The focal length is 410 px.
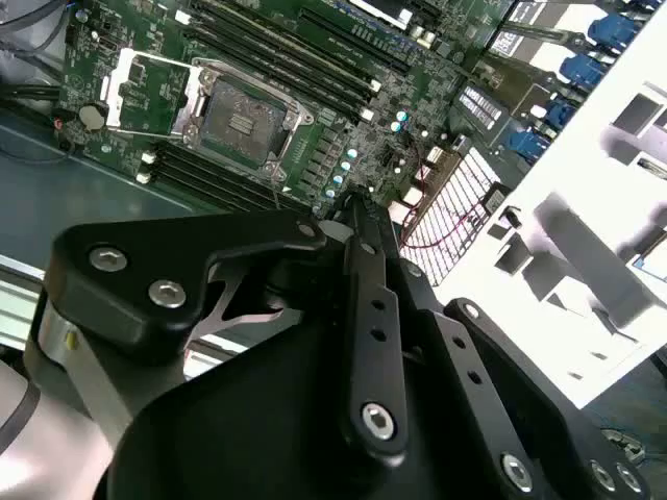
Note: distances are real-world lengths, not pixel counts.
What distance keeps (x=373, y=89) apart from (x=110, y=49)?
0.199m

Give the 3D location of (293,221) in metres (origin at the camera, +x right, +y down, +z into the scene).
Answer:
(-0.011, -0.007, 0.116)

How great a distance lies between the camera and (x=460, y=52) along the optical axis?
305 mm

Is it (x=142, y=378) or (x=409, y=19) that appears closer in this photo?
(x=142, y=378)

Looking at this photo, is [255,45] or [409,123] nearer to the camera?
[255,45]

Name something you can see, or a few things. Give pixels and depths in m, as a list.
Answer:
- socket [245,119]: 0.337 m

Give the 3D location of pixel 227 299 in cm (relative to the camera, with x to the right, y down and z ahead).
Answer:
(-2.6, 1.3, 10.3)

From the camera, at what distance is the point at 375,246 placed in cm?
13.2

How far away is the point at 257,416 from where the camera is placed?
66 millimetres

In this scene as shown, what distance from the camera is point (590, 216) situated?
389 mm

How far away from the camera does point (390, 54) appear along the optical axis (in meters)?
0.308

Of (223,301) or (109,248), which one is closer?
(109,248)

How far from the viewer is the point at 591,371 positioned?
507 millimetres

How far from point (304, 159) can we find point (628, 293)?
0.871 feet

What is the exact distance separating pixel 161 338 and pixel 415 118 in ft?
0.999

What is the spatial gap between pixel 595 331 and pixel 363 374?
50.5 cm

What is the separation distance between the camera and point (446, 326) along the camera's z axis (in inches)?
3.95

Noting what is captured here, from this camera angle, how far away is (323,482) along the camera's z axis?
61mm
